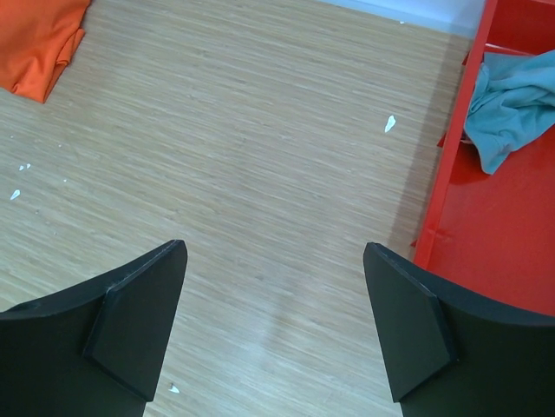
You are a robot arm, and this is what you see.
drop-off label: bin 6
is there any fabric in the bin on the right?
Yes, there is.

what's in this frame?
A wood-grain surface with an orange cloth at the top left, a red bin holding a blue-grey cloth on the right, and two black gripper fingers at the bottom.

Tell me the distance from the viewpoint to the orange t-shirt at column 35, row 39. In millimetres, please. Reply in plain English.
From the viewpoint of this photo, the orange t-shirt at column 35, row 39 is 520 mm away.

Can you tell how far the spot at column 395, row 360 is from the camera? In millimetres, please. Reply in plain English.
The distance between the lens and the spot at column 395, row 360 is 110 mm.

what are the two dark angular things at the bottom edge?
They're the fingers of the gripper.

How much distance separates the camera from the spot at column 142, row 324? In millimetres, please. Reply in plain English.
The camera is separated from the spot at column 142, row 324 by 104 mm.

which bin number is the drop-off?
The drop-off is bin 6.

What's the depth of the spot at column 127, row 274 in this frame? In millimetres, please. Reply in plain English.
From the viewpoint of this photo, the spot at column 127, row 274 is 101 mm away.

